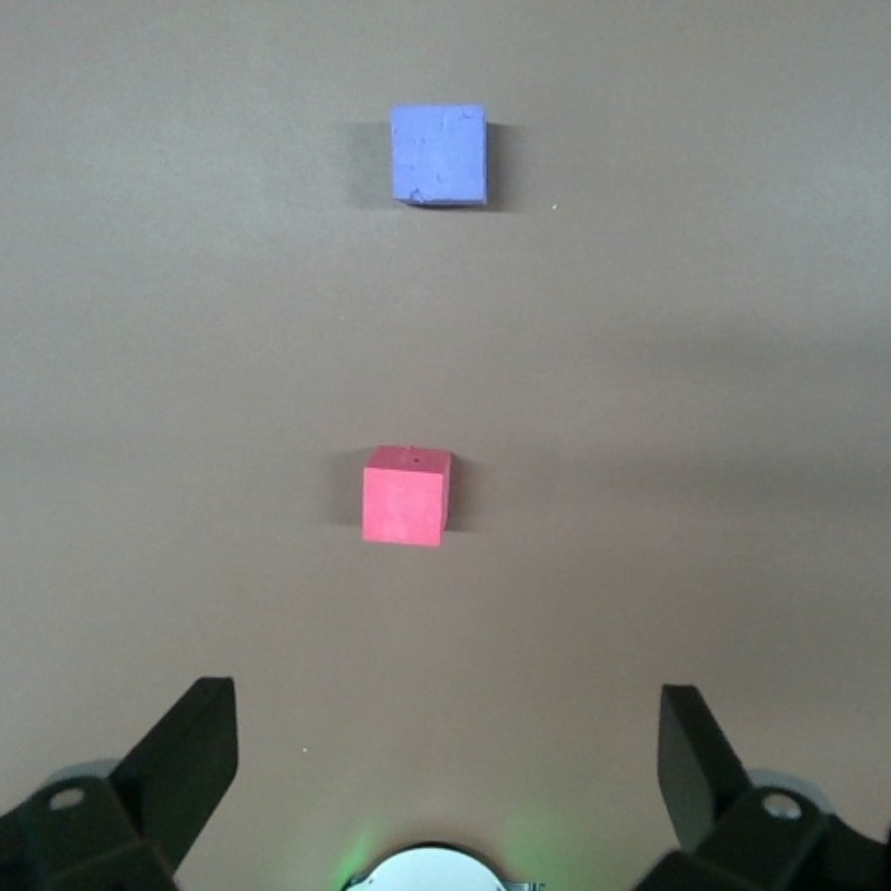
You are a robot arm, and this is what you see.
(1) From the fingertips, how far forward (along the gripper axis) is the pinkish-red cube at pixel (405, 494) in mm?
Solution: 377 mm.
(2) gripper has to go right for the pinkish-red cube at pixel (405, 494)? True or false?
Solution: False.
